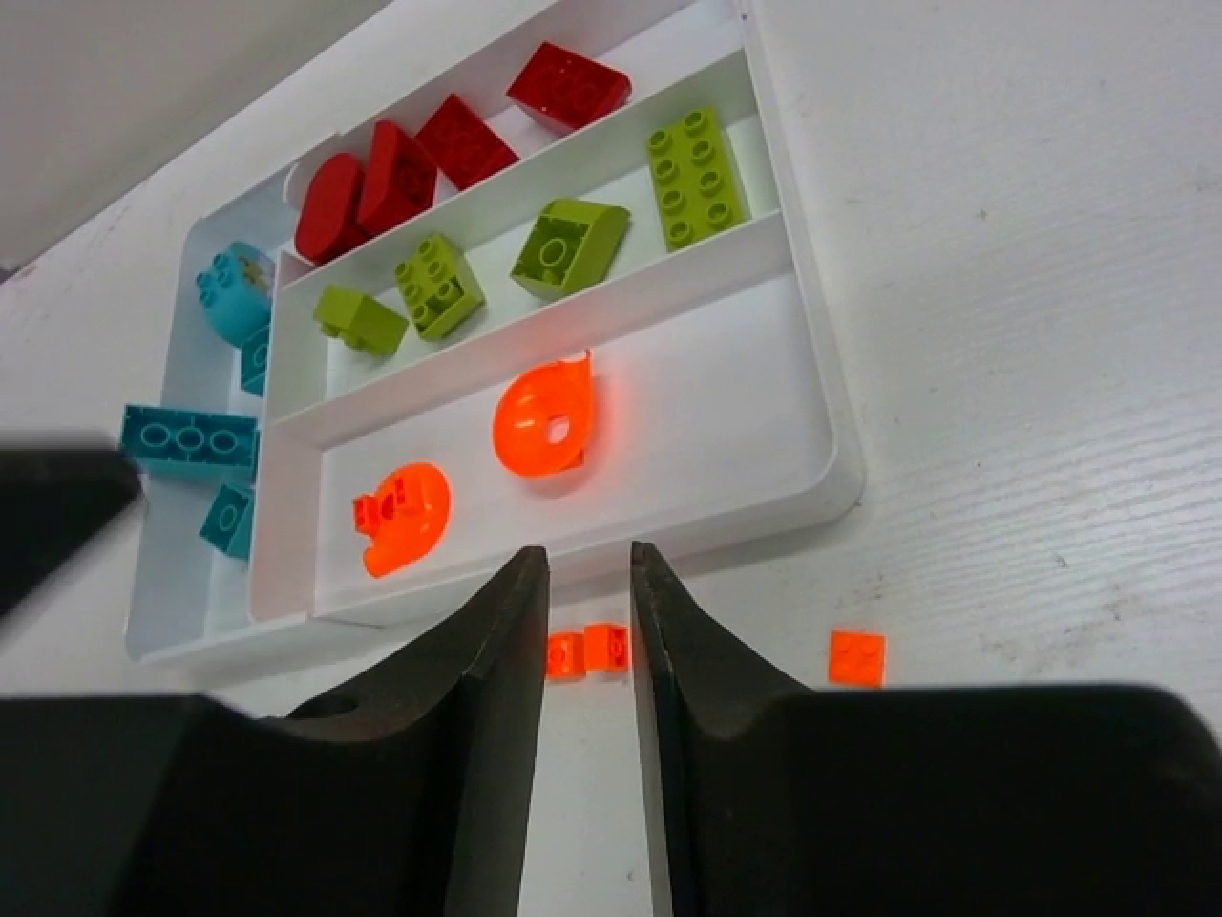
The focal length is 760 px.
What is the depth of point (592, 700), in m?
0.277
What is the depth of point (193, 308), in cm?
44.5
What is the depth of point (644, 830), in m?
0.254
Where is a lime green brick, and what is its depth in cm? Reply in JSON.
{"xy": [697, 190], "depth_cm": 29.3}
